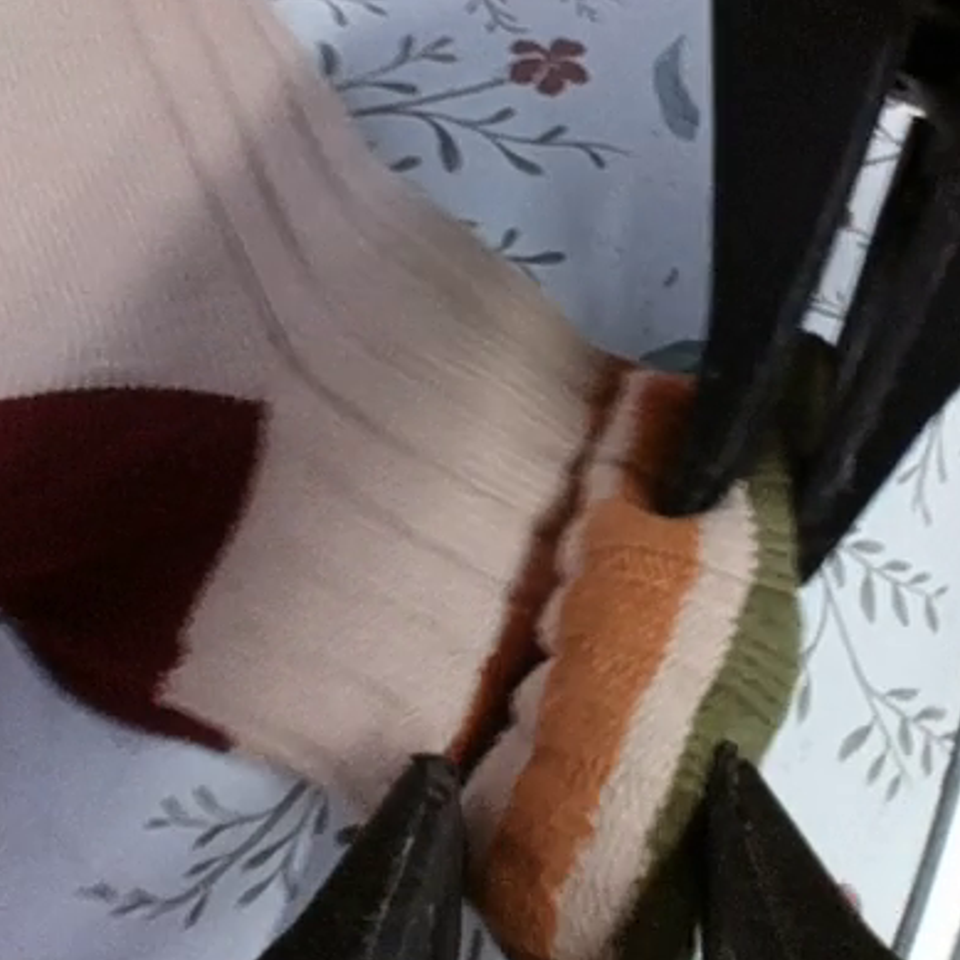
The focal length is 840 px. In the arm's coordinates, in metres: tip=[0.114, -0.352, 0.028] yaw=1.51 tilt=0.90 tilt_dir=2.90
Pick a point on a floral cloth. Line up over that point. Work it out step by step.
Floral cloth: at (512, 45)
Spot straight below the gripper: (575, 793)
Offset right in the image ≈ -0.010 m
Offset up in the image ≈ 0.142 m
Image right, in the arm's axes = (cos(yaw), sin(yaw)) = (cos(1.51), sin(1.51)) = (0.061, 0.998)
Image up, in the arm's axes = (-sin(yaw), cos(yaw)) = (-0.998, 0.061)
Move = offset right × image right + offset up × image up = -0.010 × (0.061, 0.998) + 0.142 × (-0.998, 0.061) = (-0.142, -0.001) m
Goal = tip + move = (0.114, -0.352) + (-0.142, -0.001) = (-0.028, -0.353) m
Distance to move = √((-0.142)² + (-0.001)²) = 0.142 m
Already lined up (within 0.02 m)? 0.142 ≥ 0.02, so no
